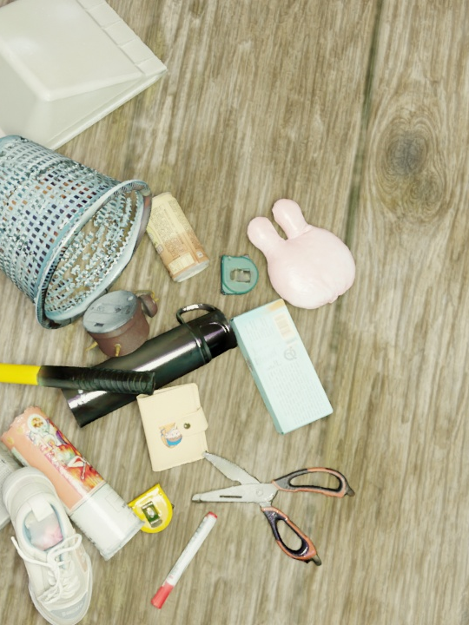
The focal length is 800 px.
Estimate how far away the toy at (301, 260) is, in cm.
111.2
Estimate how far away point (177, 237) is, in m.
1.082
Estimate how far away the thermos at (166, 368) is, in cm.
109.3
